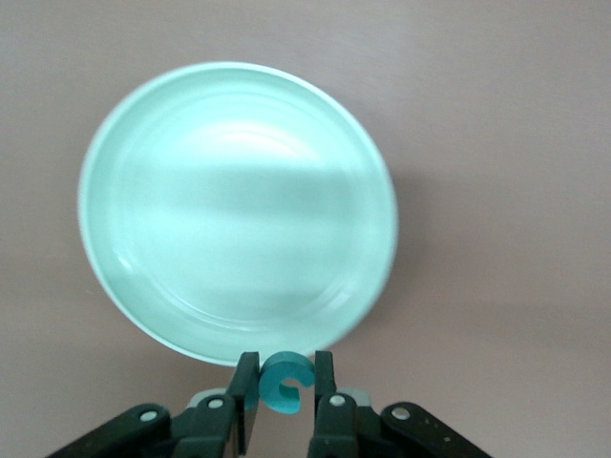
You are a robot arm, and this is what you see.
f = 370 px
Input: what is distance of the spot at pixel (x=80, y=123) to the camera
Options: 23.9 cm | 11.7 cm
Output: 23.9 cm
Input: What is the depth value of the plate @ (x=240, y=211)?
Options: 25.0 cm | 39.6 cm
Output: 25.0 cm
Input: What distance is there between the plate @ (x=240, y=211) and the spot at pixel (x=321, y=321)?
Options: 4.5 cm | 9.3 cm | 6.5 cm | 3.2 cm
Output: 9.3 cm
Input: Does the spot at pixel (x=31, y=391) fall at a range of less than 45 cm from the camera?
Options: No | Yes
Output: Yes
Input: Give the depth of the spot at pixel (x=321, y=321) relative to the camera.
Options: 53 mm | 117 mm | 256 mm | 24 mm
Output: 256 mm
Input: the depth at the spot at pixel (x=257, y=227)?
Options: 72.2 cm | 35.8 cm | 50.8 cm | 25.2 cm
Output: 25.2 cm
